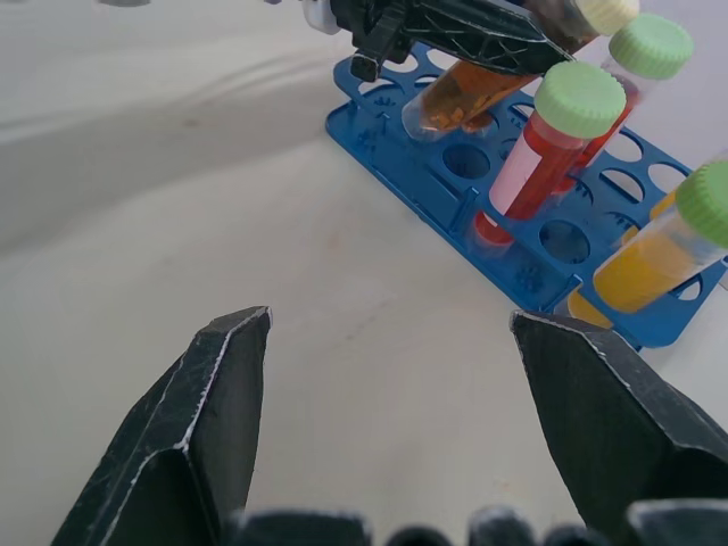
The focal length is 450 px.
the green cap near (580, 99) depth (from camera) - 6.9 inches.
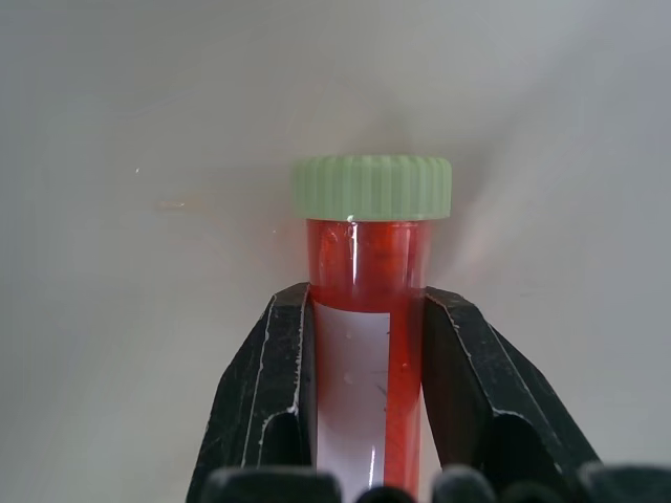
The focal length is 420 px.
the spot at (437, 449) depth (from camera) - 3.1 inches.
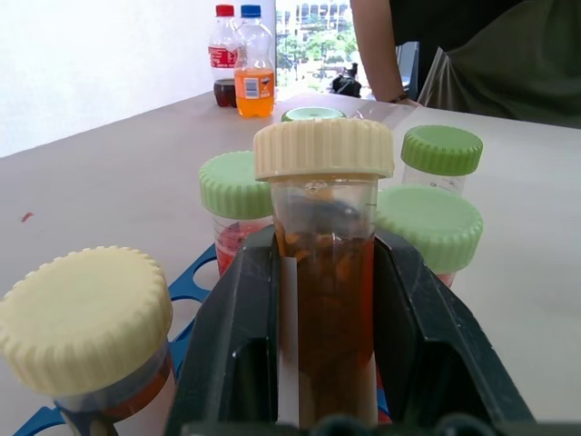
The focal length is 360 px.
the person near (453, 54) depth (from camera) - 31.0 inches.
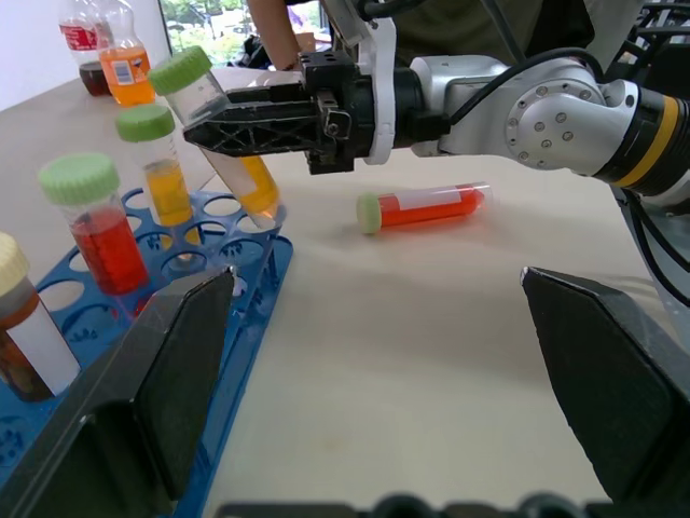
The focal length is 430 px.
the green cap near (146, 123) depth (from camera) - 9.9 inches.
